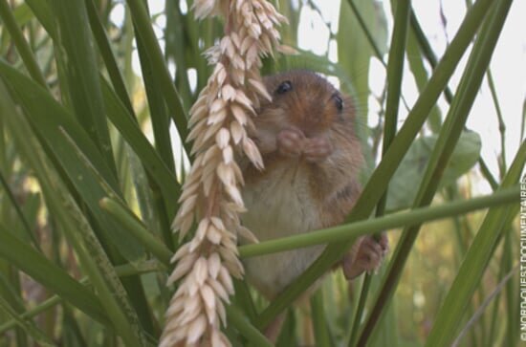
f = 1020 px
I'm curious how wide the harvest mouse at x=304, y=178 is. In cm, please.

Around 2.6 cm.

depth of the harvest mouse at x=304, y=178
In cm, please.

Around 23.1 cm.

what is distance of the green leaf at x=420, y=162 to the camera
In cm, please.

Around 24.9 cm.

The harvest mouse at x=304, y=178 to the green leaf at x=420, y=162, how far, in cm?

Around 3.4 cm.

